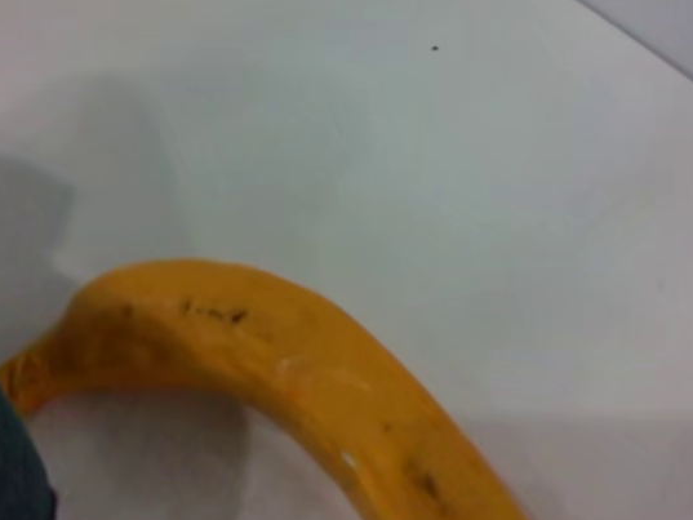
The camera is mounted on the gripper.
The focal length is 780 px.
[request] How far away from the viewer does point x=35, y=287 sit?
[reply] It's roughly 24.0 cm from the lens.
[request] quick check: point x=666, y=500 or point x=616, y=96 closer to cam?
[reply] Point x=666, y=500 is nearer.
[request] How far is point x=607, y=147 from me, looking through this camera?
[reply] 29.0 cm or so.
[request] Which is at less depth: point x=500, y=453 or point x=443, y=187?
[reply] Point x=500, y=453 is nearer.
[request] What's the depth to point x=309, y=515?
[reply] Depth: 21.0 cm.
